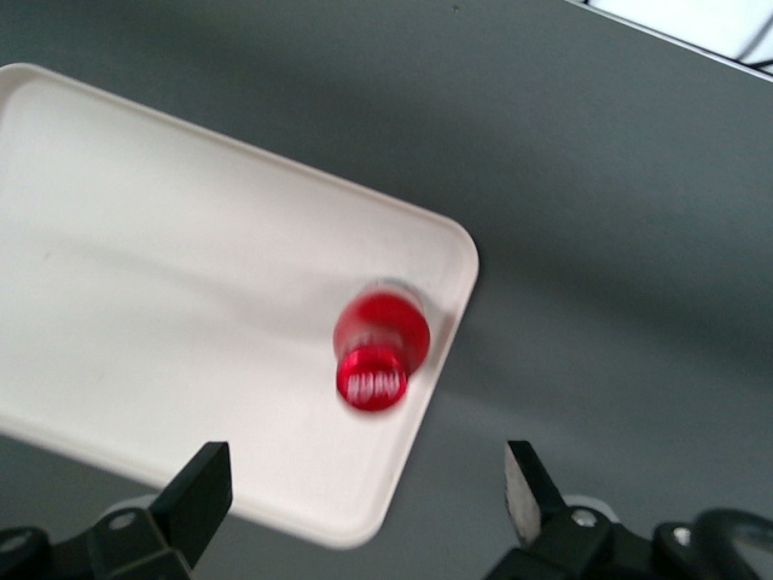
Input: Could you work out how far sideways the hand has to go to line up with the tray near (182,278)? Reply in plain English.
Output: Estimate: 5.8 in left.
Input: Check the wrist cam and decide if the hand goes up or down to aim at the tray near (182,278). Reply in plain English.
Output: Up in the wrist-cam view.
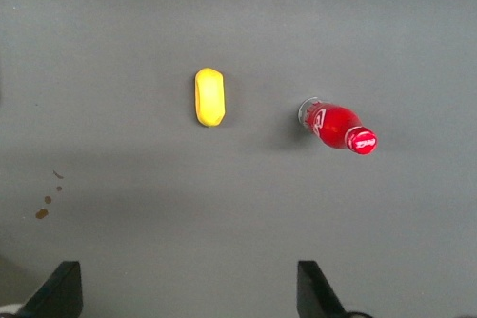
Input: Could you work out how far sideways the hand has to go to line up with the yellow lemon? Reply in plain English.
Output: Estimate: 0.5 in right.
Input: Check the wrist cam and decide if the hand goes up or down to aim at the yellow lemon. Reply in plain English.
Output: Up in the wrist-cam view.
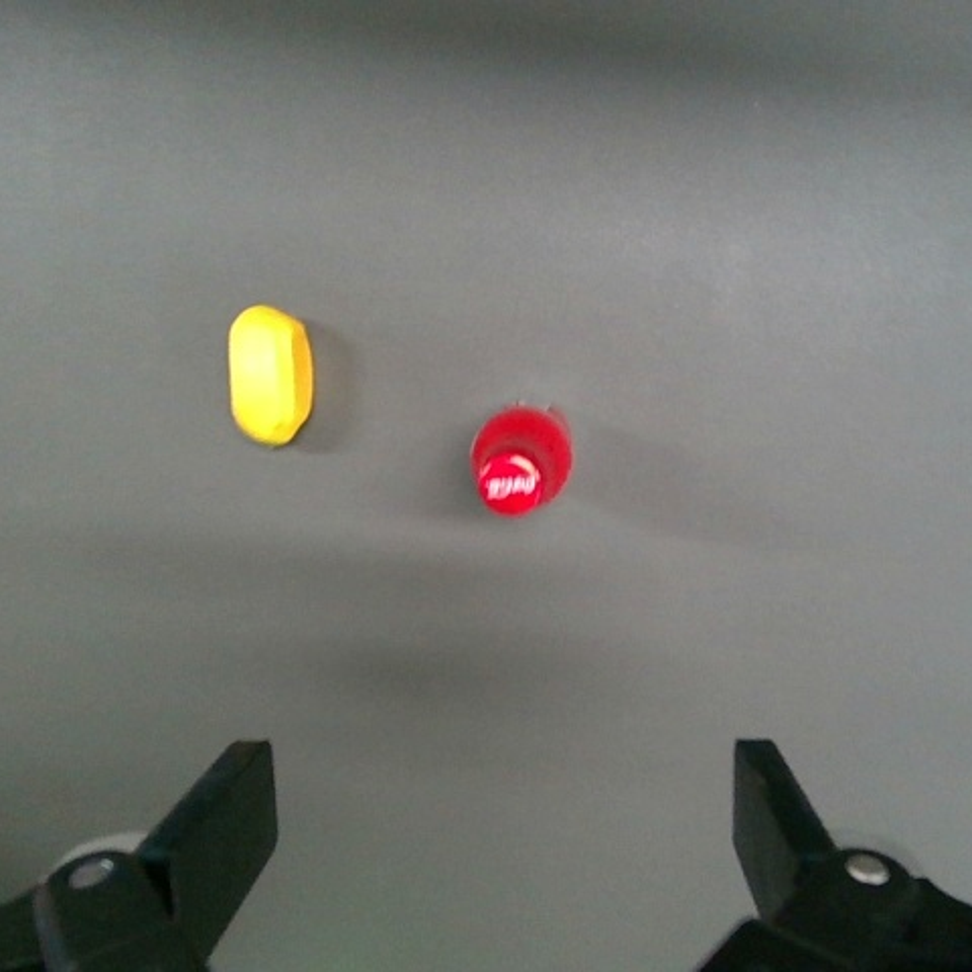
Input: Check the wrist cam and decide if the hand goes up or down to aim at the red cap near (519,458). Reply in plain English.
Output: Up in the wrist-cam view.
